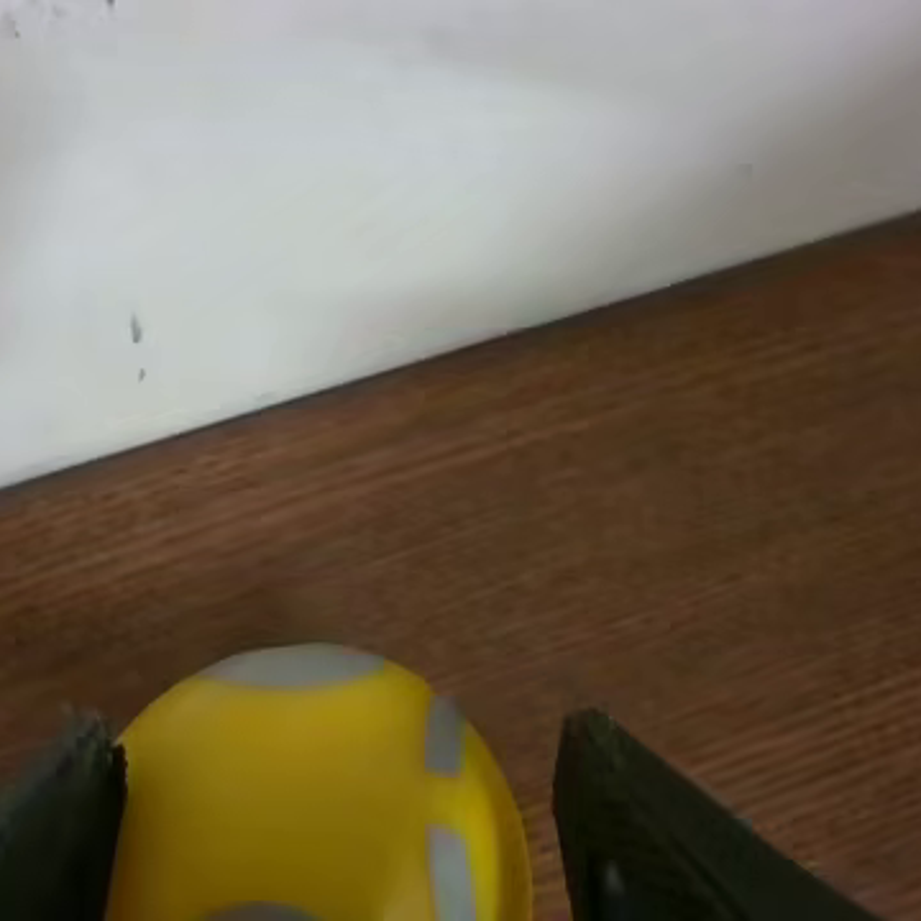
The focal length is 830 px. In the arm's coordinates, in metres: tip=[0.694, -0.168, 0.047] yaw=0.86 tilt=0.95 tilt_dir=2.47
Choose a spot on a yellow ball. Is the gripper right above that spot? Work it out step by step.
Yellow ball: at (323, 809)
Where the gripper would land: (336, 755)
Gap right in the picture: about 0.000 m
Gap up in the picture: about -0.008 m
Picture right, in the arm's axes = (cos(yaw), sin(yaw)) = (cos(0.86), sin(0.86)) = (0.652, 0.758)
Picture up, in the arm's axes = (-sin(yaw), cos(yaw)) = (-0.758, 0.652)
Move = gap right * picture right + gap up * picture up = 0.000 * (0.652, 0.758) + (-0.008) * (-0.758, 0.652) = (0.006, -0.005) m
New position = tip + move = (0.694, -0.168) + (0.006, -0.005) = (0.700, -0.173) m
Distance to move = sqrt(0.006^2 + (-0.005)^2) = 0.008 m
Lined up (within 0.02 m)? 0.008 < 0.02, so yes
